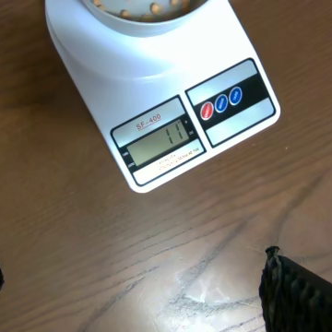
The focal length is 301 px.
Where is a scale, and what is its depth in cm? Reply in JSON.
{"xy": [149, 83], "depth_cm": 25.3}
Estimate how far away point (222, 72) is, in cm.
25.8
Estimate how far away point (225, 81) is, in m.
0.259
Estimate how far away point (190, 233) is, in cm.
27.4
